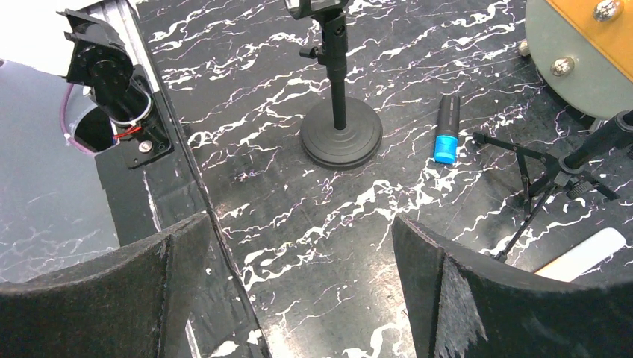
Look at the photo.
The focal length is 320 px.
lateral move to align with the round-based black mic stand at 341,126 ... Right: 4.3 cm.
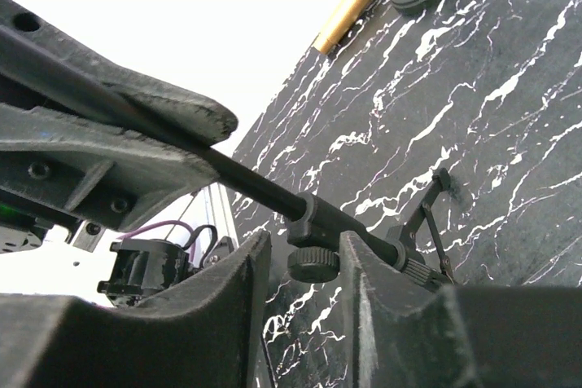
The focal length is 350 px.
lateral move to align with the ribbed knob at 312,261 ... Right: 0.4 cm.
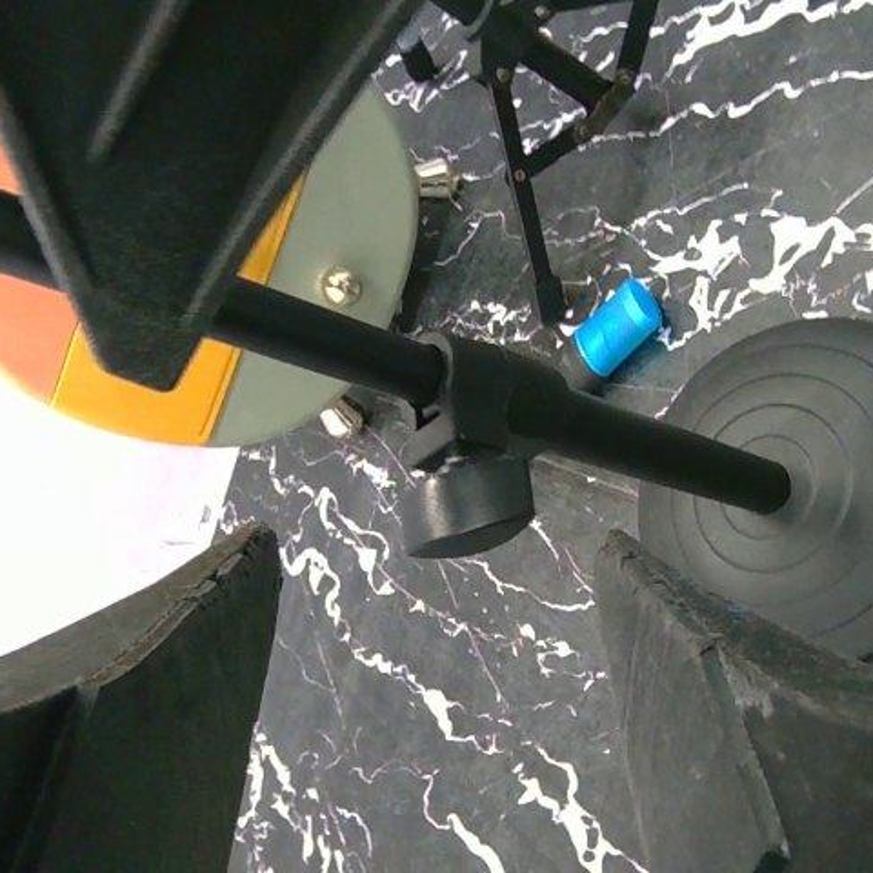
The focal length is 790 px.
lateral move to align with the small black tripod at 522,40 ... Right: 3.2 cm.
